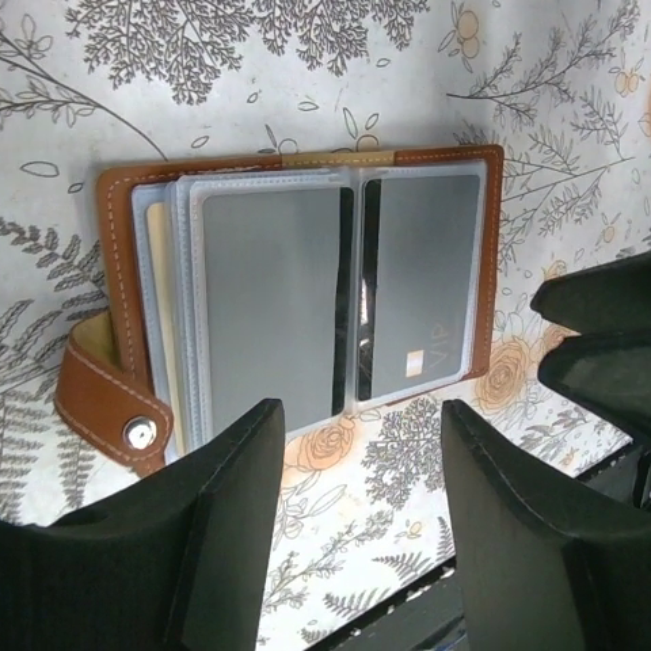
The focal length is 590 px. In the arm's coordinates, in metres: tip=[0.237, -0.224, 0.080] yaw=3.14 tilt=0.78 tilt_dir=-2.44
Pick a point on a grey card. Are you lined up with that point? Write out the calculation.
Grey card: pixel (271, 229)
Where the gripper would land if it went straight down: (262, 334)
Gap right in the picture ≈ 0.006 m
Gap up in the picture ≈ 0.034 m
Picture right, in the arm's axes = (cos(yaw), sin(yaw)) = (cos(3.14), sin(3.14)) = (-1.000, 0.002)
Picture up, in the arm's axes = (-sin(yaw), cos(yaw)) = (-0.002, -1.000)
Move = gap right · picture right + gap up · picture up = 0.006 · (-1.000, 0.002) + 0.034 · (-0.002, -1.000) = (-0.006, -0.034) m
New position = tip + move = (0.237, -0.224) + (-0.006, -0.034) = (0.231, -0.258) m
Length of the move = √((-0.006)² + (-0.034)²) = 0.035 m
Lined up (within 0.02 m)? 0.035 ≥ 0.02, so no
